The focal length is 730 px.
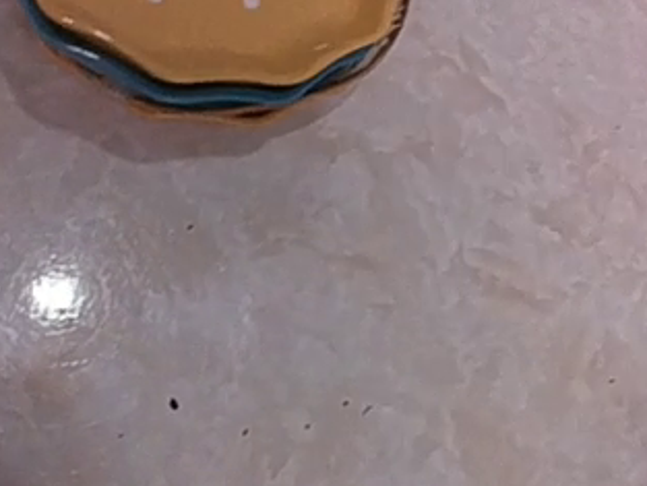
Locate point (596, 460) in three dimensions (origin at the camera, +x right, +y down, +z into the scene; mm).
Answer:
(158, 125, 391)

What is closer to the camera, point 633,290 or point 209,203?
point 209,203

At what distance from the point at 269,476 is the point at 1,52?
228 millimetres

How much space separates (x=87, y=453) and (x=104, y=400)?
0.078 ft

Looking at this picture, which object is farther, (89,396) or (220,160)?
(220,160)

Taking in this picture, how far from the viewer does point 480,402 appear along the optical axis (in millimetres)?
367

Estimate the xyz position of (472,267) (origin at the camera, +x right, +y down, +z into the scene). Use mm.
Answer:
(79, 13, 381)

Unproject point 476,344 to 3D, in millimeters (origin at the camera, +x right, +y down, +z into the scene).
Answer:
(80, 53, 373)

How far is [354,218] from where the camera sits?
0.36 meters

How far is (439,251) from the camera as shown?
0.38 metres

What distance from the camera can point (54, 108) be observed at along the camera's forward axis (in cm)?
31.2

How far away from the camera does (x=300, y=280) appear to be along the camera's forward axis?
34.2 centimetres

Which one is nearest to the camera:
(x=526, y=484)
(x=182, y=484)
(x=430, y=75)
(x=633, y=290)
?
(x=182, y=484)

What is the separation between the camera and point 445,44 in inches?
16.00

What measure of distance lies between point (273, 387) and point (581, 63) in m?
0.29

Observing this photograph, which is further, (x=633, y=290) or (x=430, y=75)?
(x=633, y=290)

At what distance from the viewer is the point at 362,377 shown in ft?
1.13

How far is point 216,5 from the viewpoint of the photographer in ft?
0.95

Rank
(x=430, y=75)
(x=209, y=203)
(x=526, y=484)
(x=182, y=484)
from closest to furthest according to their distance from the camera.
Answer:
(x=182, y=484) → (x=209, y=203) → (x=526, y=484) → (x=430, y=75)

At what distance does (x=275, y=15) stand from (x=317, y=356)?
0.15 meters

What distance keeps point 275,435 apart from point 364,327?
2.68 inches

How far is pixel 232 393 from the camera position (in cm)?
31.7

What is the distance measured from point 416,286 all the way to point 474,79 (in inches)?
5.13
